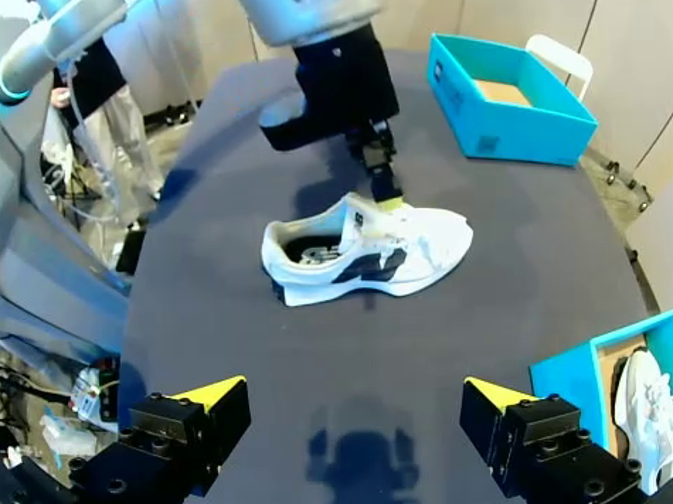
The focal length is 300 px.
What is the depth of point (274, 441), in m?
0.333
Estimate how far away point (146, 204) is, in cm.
146.8
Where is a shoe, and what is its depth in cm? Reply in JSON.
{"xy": [366, 252], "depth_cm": 34.7}
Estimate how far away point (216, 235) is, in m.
0.471
